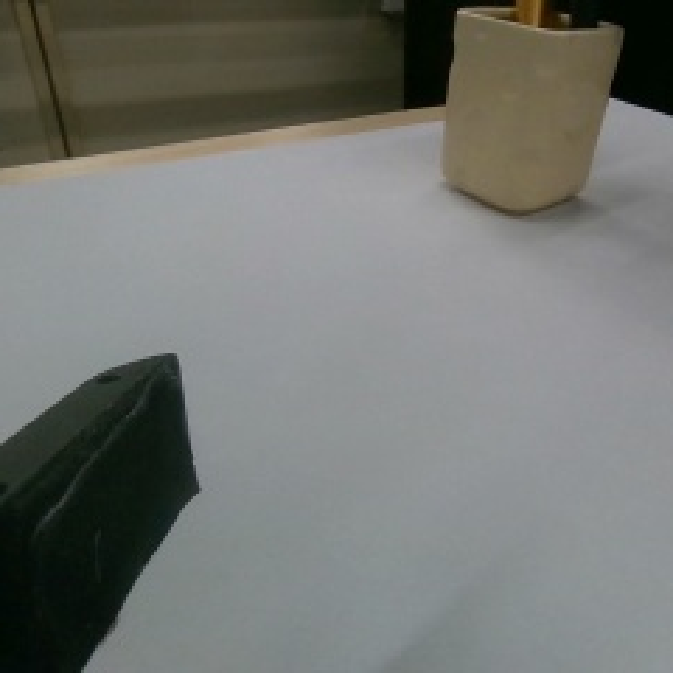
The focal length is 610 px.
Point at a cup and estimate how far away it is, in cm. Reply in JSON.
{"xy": [534, 105], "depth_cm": 34.5}
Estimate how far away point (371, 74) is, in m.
1.78
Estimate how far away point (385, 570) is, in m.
0.17
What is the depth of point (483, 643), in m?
0.16
